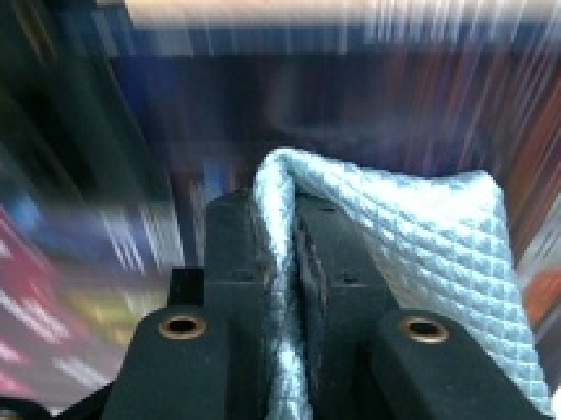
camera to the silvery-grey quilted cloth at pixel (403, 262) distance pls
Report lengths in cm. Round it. About 10 cm
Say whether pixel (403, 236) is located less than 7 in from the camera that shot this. Yes
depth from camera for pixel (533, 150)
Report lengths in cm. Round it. About 11 cm
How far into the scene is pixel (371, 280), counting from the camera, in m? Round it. About 0.08 m
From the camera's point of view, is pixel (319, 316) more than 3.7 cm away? Yes
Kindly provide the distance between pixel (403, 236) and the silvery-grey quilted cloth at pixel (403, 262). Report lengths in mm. About 5 mm
